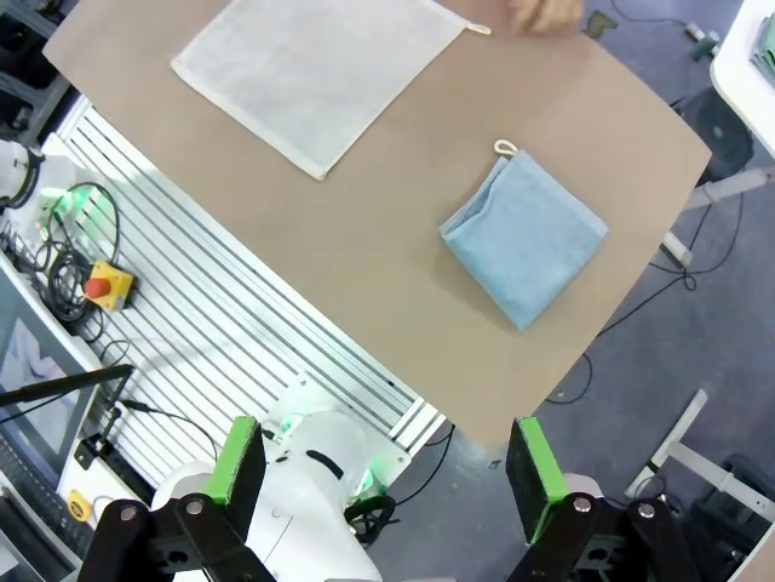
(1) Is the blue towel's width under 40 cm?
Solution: yes
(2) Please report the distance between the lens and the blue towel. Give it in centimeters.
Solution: 54.9 cm
